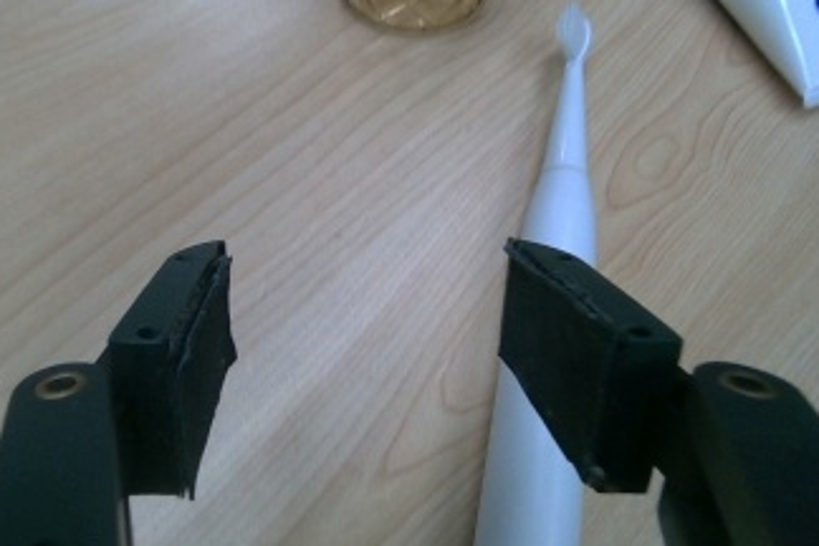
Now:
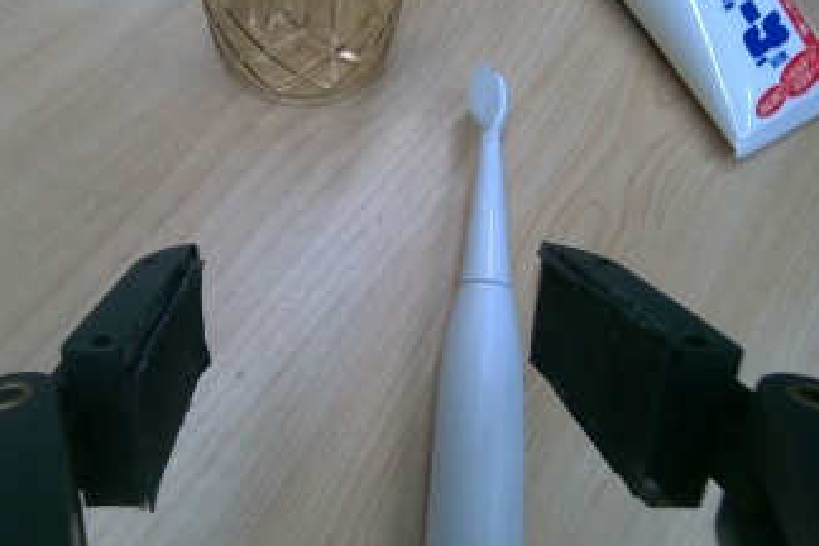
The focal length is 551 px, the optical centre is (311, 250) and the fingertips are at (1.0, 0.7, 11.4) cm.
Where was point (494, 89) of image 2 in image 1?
[580, 25]
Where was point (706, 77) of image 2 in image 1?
[778, 35]
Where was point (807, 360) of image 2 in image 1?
out of view
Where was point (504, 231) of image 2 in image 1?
[584, 135]
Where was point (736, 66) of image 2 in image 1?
[807, 28]
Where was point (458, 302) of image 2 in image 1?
[540, 187]
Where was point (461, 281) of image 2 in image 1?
[543, 170]
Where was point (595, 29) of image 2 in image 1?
out of view
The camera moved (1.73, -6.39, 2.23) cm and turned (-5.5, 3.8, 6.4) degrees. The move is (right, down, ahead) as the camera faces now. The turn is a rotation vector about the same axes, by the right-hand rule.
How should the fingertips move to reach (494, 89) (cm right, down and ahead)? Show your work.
In image 1: (580, 25)
Lens distortion: small
Corrected for the turn = (580, 25) rotated by (5.5, -3.8, -6.4) degrees = (518, -59)
Parallax in y = -59 − 89 = -148 px
Pixels from centre = -59 − 250 = -309 px
Depth = (focal length × move down − pixels from centre × move ahead) / parallax = (551 × (-6.39) − (-309) × 2.23) / (-148) = (-3520.89 − (-689.07)) / (-148) = -2831.82 / (-148) = 19.1 cm
Right of the camera = (x − centre x) × depth / focal length = (494 − 311) × 19.1 / 551 = 6.3 cm
Down from the camera = (y − centre y) × depth / focal length = (89 − 250) × 19.1 / 551 = -5.6 cm
Offset = (right, down, depth) − fingertips = (6.3, -5.6, 19.1) − (1.0, 0.7, 11.4) = (5.3, -6.3, 7.7) cm
If I closed now, would that point be between the fingertips? no
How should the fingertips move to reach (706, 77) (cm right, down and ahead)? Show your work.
In image 1: (778, 35)
Lens distortion: small
Corrected for the turn = (778, 35) rotated by (5.5, -3.8, -6.4) degrees = (709, -65)
Parallax in y = -65 − 77 = -142 px
Pixels from centre = -65 − 250 = -315 px
Depth = (focal length × move down − pixels from centre × move ahead) / parallax = (551 × (-6.39) − (-315) × 2.23) / (-142) = (-3520.89 − (-702.45)) / (-142) = -2818.44 / (-142) = 19.8 cm
Right of the camera ≈ 14.3 cm
Down from the camera ≈ -6.4 cm
Offset = (right, down, depth) − fingertips = (14.3, -6.4, 19.8) − (1.0, 0.7, 11.4) = (13.3, -7.1, 8.4) cm
If I closed now, would that point be between the fingertips? no
